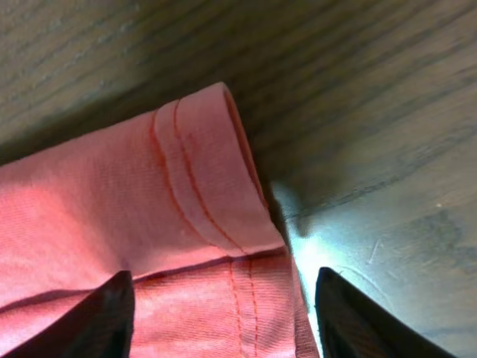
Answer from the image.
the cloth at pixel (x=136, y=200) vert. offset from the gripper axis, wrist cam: Up by 2.9 cm
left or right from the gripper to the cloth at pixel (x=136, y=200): Left
